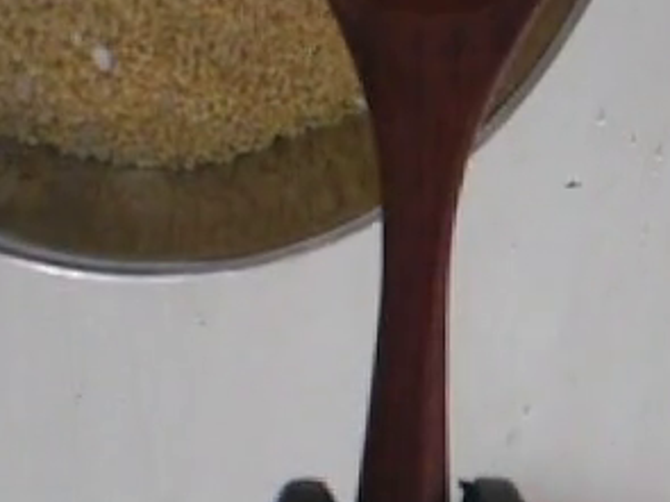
Does the wooden spoon @ column 414, row 180 lie beyond 20 cm of the camera? Format: JSON
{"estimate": false}

Say which is more distant from the camera: the point at column 525, row 341 or the point at column 42, row 262. Format: JSON
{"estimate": "point at column 525, row 341"}

When you look at this photo, can you tell me which of the two, the point at column 171, row 385 or the point at column 257, row 19, is positioned farther away from the camera that took it? Format: JSON
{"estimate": "point at column 171, row 385"}

Looking at this photo, what's the depth of the point at column 348, row 185, in cm? Format: JSON
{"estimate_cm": 18.7}

